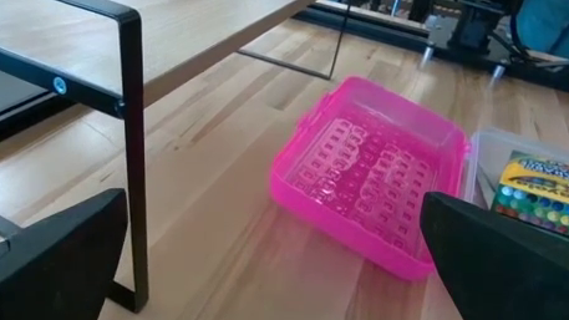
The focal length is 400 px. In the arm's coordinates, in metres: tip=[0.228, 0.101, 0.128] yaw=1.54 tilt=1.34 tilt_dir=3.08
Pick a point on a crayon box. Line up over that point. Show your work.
Crayon box: at (554, 186)
Going straight down, the gripper lands: below the image
Gap right in the image ≈ 0.237 m
Gap up in the image ≈ 0.156 m
Image right, in the arm's axes = (cos(yaw), sin(yaw)) = (cos(1.54), sin(1.54)) = (0.031, 1.000)
Image up, in the arm's axes = (-sin(yaw), cos(yaw)) = (-1.000, 0.031)
Move = gap right × image right + gap up × image up = 0.237 × (0.031, 1.000) + 0.156 × (-1.000, 0.031) = (-0.149, 0.242) m
New position = tip + move = (0.228, 0.101) + (-0.149, 0.242) = (0.079, 0.343) m
Length of the move = √((-0.149)² + 0.242²) = 0.284 m
Already lined up (within 0.02 m)? 0.284 ≥ 0.02, so no
